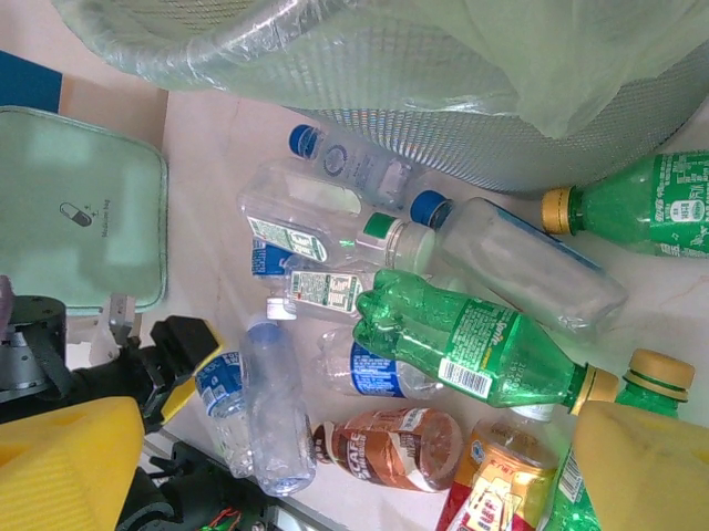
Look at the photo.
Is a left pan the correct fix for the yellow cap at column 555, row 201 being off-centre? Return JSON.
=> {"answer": "no"}
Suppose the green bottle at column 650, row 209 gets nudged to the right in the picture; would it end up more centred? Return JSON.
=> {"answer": "no"}
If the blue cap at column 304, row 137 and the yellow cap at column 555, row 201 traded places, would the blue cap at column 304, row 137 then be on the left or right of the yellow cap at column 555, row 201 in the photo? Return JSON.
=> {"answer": "right"}
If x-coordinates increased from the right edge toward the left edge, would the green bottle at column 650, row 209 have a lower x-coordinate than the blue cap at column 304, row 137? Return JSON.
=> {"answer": "yes"}
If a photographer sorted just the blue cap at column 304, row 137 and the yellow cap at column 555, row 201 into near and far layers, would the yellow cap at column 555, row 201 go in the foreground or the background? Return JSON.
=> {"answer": "the foreground"}
